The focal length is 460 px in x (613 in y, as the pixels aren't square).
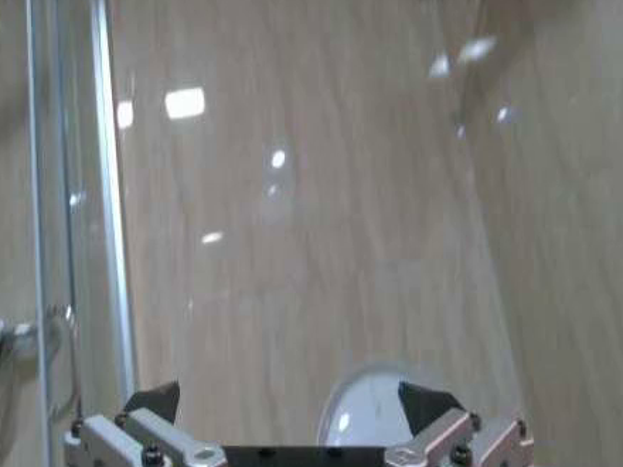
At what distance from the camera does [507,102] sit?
1296mm

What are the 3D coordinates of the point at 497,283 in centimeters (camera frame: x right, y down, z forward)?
(54.4, 11.1, 141.4)

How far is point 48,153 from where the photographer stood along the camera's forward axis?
885 millimetres

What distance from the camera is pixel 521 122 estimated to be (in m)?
1.248

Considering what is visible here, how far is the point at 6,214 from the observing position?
3.990 ft

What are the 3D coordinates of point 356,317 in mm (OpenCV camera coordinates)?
(122, 180, 1331)

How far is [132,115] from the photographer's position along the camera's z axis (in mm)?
1340

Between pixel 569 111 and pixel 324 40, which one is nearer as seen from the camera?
pixel 569 111

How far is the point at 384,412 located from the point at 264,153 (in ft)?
2.179

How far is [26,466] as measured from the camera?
3.590 ft

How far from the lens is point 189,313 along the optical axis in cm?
125.1

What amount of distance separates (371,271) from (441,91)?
0.514 m

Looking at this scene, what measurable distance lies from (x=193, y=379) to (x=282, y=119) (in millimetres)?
639

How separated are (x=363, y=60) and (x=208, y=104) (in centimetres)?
50.8

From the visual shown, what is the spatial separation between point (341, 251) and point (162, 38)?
2.457 feet

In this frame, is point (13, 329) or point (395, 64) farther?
point (395, 64)

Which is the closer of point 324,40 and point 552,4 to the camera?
point 552,4

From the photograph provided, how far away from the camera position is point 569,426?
117.7 cm

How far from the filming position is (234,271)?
4.259 ft

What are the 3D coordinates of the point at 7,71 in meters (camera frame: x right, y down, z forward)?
(-0.909, -0.365, 1.286)

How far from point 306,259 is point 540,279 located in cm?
61.1
